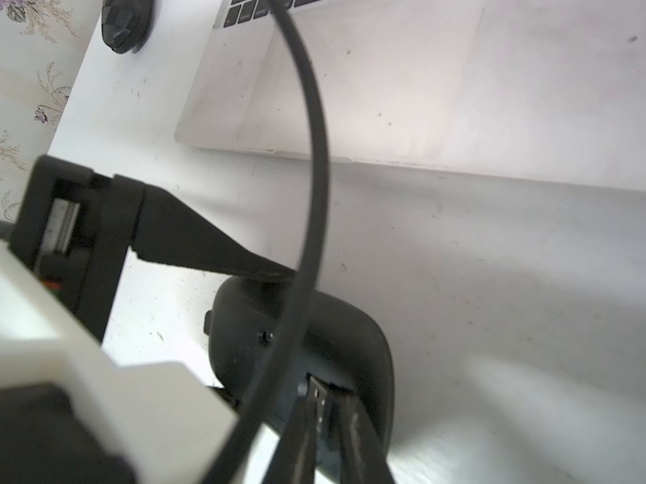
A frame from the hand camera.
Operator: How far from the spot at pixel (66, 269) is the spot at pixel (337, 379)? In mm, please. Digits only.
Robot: 89
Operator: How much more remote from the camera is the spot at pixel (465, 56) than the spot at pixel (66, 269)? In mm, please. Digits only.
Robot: 38
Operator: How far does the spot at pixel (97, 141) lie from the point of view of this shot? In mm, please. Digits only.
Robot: 391
